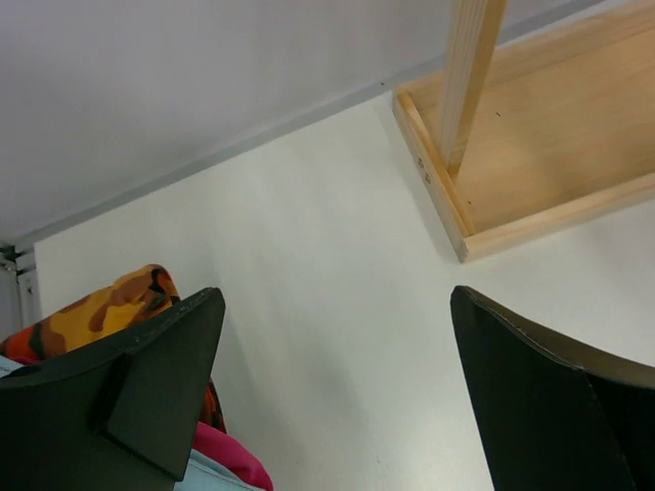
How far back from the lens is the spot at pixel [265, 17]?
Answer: roughly 0.436 meters
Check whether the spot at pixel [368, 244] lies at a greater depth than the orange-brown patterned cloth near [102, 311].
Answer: yep
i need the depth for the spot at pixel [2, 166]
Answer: roughly 0.471 meters
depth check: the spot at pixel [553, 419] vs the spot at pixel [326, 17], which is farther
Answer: the spot at pixel [326, 17]
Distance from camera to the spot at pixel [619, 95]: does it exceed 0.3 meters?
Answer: yep
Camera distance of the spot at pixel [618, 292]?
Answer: roughly 0.435 meters
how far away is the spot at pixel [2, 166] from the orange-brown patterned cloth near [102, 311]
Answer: roughly 0.315 meters
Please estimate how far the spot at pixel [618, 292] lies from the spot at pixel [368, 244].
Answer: roughly 0.282 meters
